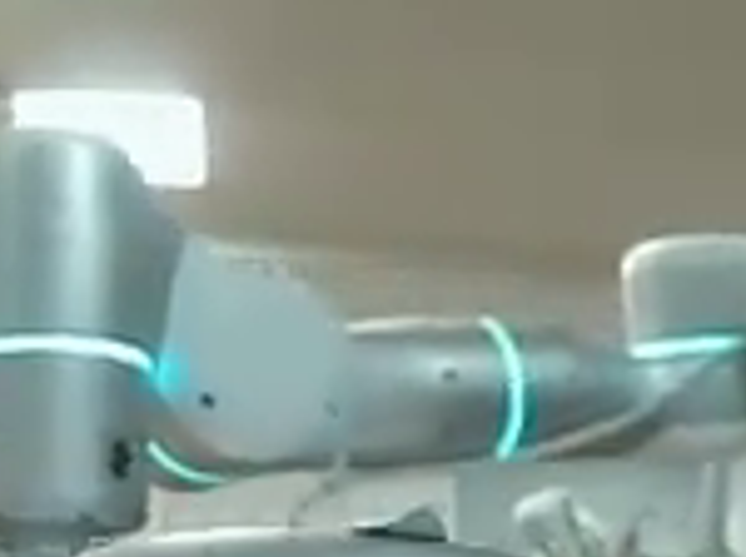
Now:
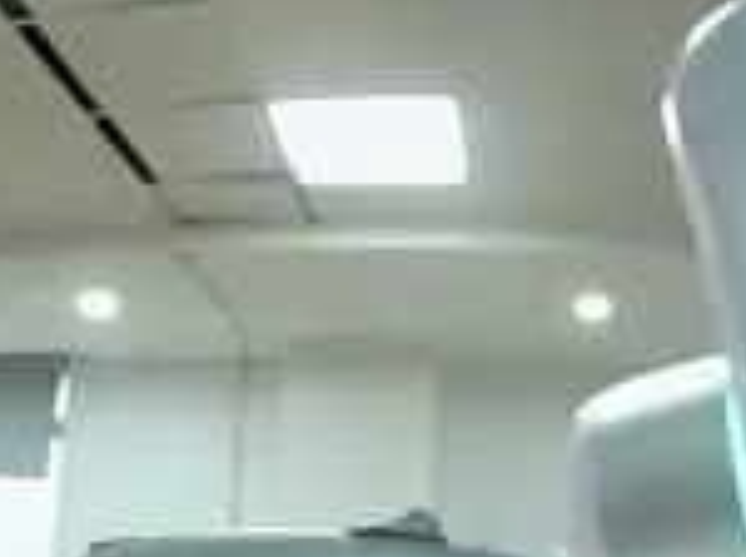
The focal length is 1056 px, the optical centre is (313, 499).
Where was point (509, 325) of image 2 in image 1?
hidden
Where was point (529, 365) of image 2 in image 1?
hidden
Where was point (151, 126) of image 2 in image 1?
out of view
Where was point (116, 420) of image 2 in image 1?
out of view
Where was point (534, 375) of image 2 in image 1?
hidden
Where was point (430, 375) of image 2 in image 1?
hidden
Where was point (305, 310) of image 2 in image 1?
hidden
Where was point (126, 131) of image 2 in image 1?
out of view
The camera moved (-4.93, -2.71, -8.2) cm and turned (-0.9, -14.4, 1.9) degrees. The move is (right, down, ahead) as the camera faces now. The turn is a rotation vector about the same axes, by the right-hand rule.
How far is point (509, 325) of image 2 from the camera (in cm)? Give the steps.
Match in image 1: hidden, so can't triangulate
Depth by eye ≈ 500.1 cm
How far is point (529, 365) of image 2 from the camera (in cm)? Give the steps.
Match in image 1: hidden, so can't triangulate
Depth by eye ≈ 506.4 cm
